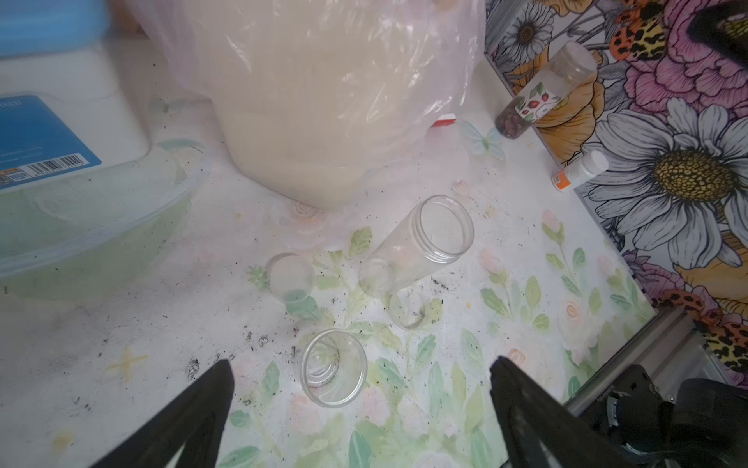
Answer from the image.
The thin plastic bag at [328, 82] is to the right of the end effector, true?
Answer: no
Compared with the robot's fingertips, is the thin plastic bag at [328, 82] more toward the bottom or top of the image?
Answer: The thin plastic bag at [328, 82] is nearer the top of the image than the robot's fingertips.
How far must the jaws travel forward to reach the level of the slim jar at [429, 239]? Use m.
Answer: 0.118 meters forward.
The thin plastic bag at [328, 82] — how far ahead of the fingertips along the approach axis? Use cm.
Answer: Around 11.0 centimeters forward.
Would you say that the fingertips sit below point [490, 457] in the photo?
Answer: No.
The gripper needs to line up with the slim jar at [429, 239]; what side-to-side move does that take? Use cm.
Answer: I'd say 5.0 centimeters to the right.
